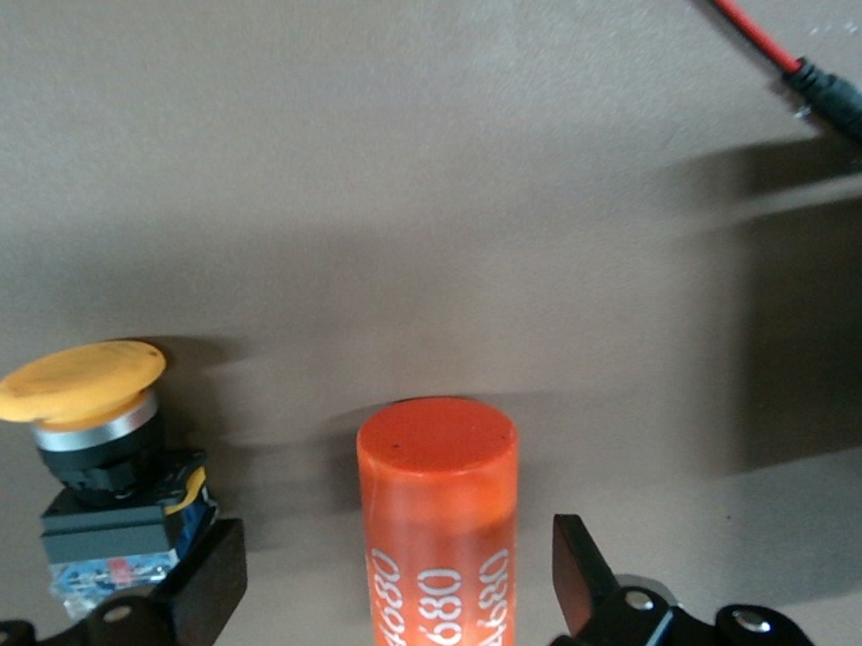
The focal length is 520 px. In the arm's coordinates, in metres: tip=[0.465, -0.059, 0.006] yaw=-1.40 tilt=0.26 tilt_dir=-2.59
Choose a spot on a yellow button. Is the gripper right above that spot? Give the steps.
Yellow button: at (96, 459)
Going straight down, the gripper lands at: (402, 526)
Gap right in the image ≈ -0.079 m
Gap up in the image ≈ 0.038 m
Image right, in the arm's axes = (cos(yaw), sin(yaw)) = (cos(-1.40), sin(-1.40)) = (0.170, -0.985)
Image up, in the arm's axes = (-sin(yaw), cos(yaw)) = (0.985, 0.170)
Move = gap right × image right + gap up × image up = -0.079 × (0.170, -0.985) + 0.038 × (0.985, 0.170) = (0.024, 0.084) m
Goal = tip + move = (0.465, -0.059) + (0.024, 0.084) = (0.489, 0.025) m
Distance to move = √(0.024² + 0.084²) = 0.087 m
Lined up (within 0.02 m)? 0.087 ≥ 0.02, so no
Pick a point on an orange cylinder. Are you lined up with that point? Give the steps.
Orange cylinder: at (438, 520)
Going straight down, the gripper lands at: (402, 526)
Gap right in the image ≈ 0.009 m
Gap up in the image ≈ 0.022 m
Image right, in the arm's axes = (cos(yaw), sin(yaw)) = (cos(-1.40), sin(-1.40)) = (0.170, -0.985)
Image up, in the arm's axes = (-sin(yaw), cos(yaw)) = (0.985, 0.170)
Move = gap right × image right + gap up × image up = 0.009 × (0.170, -0.985) + 0.022 × (0.985, 0.170) = (0.023, -0.005) m
Goal = tip + move = (0.465, -0.059) + (0.023, -0.005) = (0.488, -0.064) m
Distance to move = √(0.023² + (-0.005)²) = 0.024 m
Lined up (within 0.02 m)? 0.024 ≥ 0.02, so no
